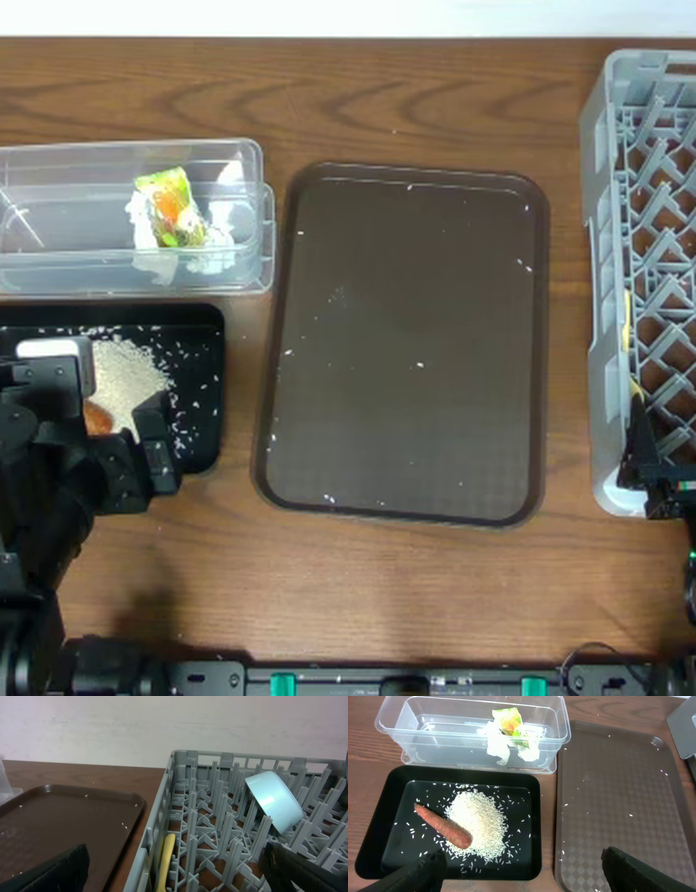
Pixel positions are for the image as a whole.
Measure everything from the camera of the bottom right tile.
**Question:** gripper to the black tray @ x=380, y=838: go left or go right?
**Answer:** left

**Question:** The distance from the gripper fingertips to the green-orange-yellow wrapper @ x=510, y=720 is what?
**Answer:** 34.3 centimetres

